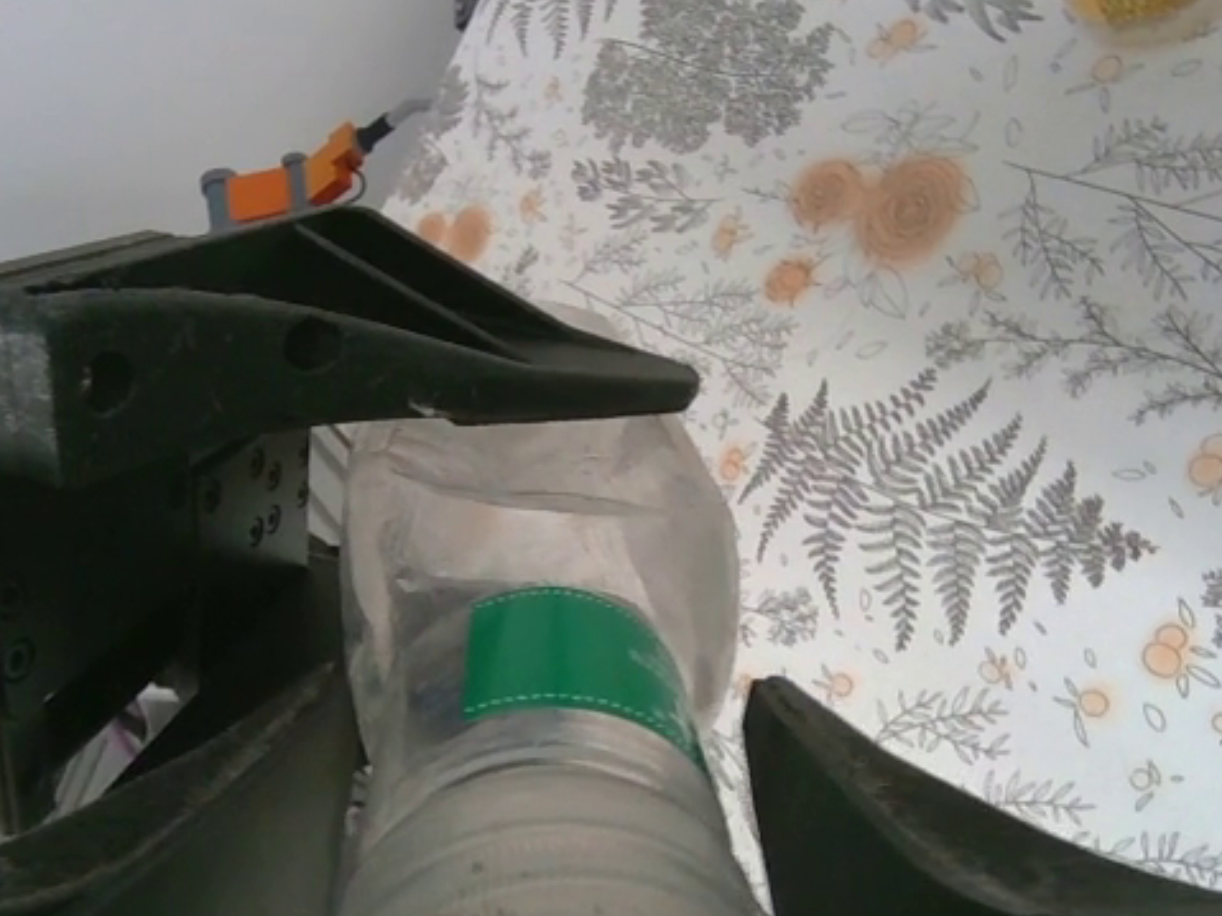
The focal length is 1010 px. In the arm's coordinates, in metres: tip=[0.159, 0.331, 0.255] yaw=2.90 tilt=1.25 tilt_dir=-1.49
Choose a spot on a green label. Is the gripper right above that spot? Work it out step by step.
Green label: at (547, 644)
Where the gripper would land: (549, 691)
Offset right in the picture ≈ 0.029 m
Offset up in the picture ≈ 0.000 m
Picture right, in the arm's axes = (cos(yaw), sin(yaw)) = (cos(2.90), sin(2.90)) = (-0.971, 0.239)
Picture up, in the arm's axes = (-sin(yaw), cos(yaw)) = (-0.239, -0.971)
Move = offset right × picture right + offset up × picture up = 0.029 × (-0.971, 0.239) + 0.000 × (-0.239, -0.971) = (-0.028, 0.007) m
Target = tip + move = (0.159, 0.331) + (-0.028, 0.007) = (0.131, 0.338) m
Length of the move = √((-0.028)² + 0.007²) = 0.029 m
Lined up (within 0.02 m)? 0.029 ≥ 0.02, so no
